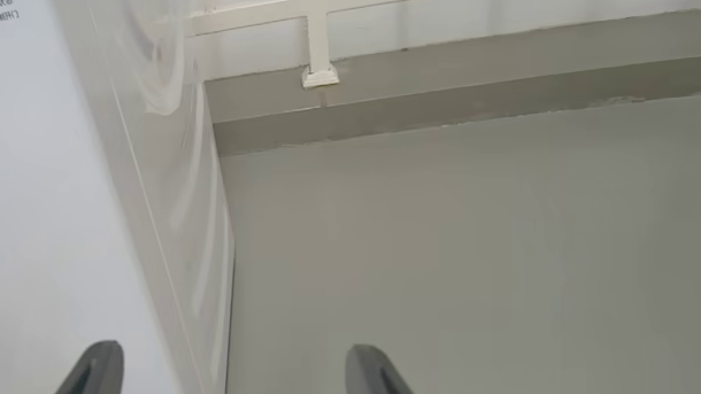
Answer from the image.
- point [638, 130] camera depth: 1.072 m.
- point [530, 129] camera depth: 1.111 m.
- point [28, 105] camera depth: 0.277 m.
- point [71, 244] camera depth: 0.325 m.
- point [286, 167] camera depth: 1.068 m.
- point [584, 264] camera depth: 0.780 m.
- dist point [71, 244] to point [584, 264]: 0.646 m.
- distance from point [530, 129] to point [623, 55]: 0.208 m.
